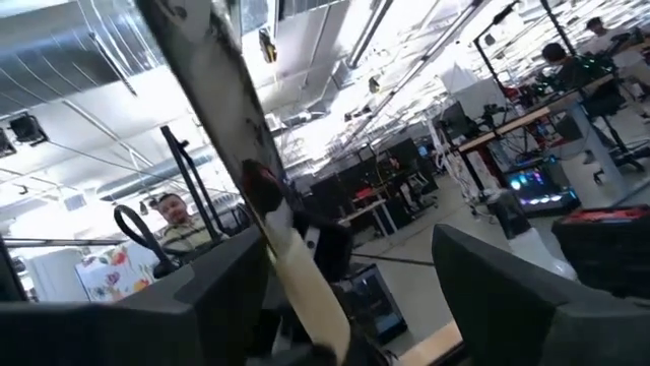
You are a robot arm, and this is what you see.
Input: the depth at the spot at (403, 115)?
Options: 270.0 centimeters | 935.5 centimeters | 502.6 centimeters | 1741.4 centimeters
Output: 502.6 centimeters
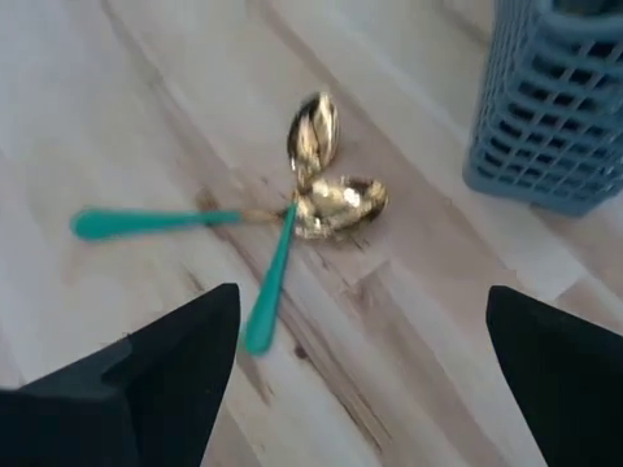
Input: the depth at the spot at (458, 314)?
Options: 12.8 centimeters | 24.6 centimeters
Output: 24.6 centimeters
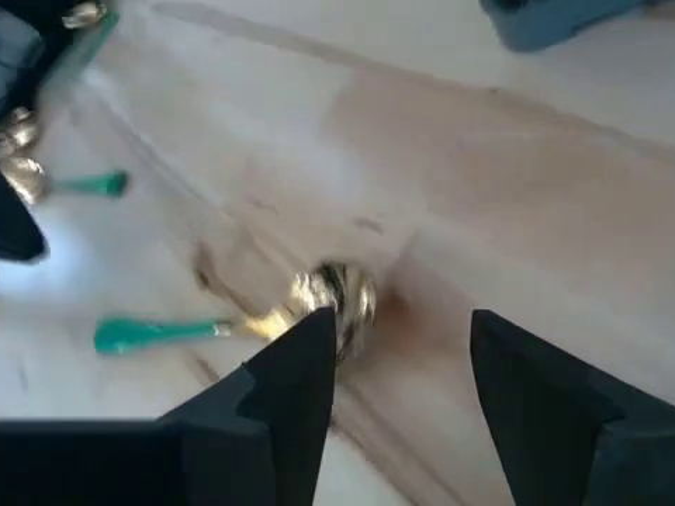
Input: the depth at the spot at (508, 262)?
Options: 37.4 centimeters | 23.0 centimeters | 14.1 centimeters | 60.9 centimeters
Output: 14.1 centimeters
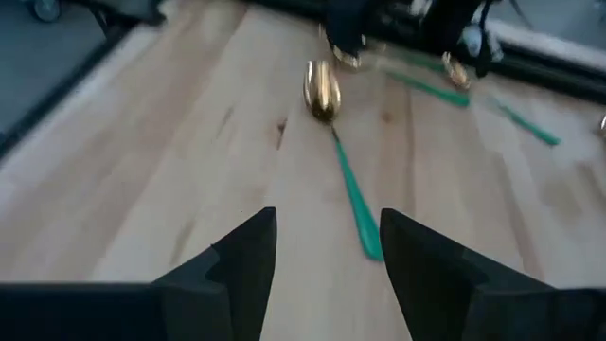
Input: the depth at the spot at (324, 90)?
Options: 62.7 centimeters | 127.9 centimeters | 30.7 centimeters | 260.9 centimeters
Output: 30.7 centimeters
